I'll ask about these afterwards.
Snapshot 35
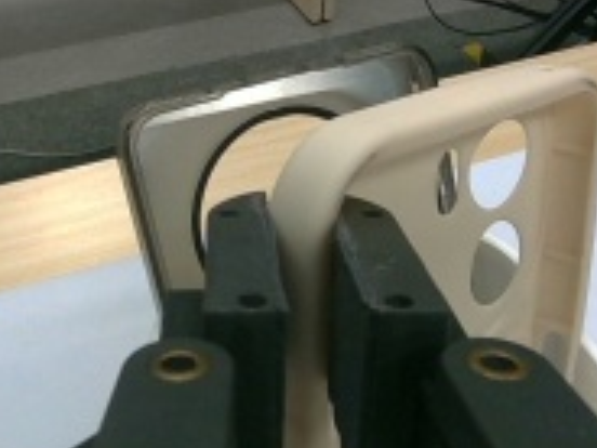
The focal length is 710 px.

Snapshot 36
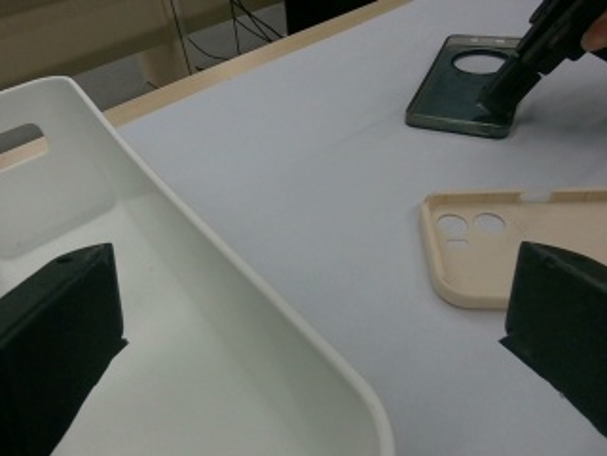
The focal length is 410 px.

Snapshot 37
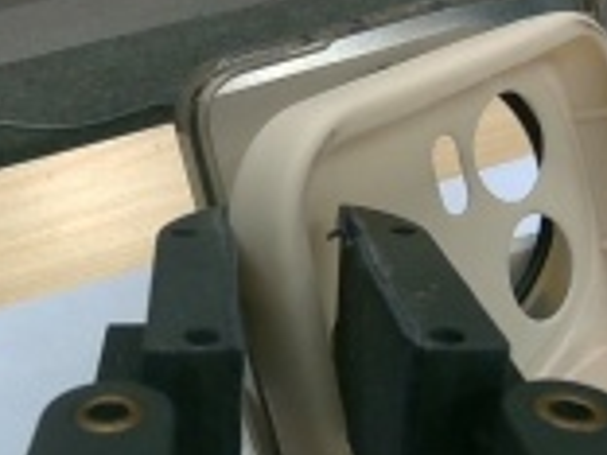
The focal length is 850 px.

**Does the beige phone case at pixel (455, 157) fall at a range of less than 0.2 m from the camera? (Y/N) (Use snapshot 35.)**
Y.

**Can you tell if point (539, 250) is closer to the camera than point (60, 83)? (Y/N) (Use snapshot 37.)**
Y.

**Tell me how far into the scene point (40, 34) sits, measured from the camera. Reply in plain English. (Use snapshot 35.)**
I'd say 1.772 m.

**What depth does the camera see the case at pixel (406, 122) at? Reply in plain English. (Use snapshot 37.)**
It's about 0.107 m away.

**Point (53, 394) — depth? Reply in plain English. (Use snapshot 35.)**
0.265 m, roughly.

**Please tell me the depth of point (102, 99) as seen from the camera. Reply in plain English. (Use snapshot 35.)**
Close to 1.571 m.

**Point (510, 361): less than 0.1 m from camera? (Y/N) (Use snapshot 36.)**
N.

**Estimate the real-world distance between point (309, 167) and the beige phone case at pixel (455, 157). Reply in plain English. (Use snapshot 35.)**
Just about 0.051 m.

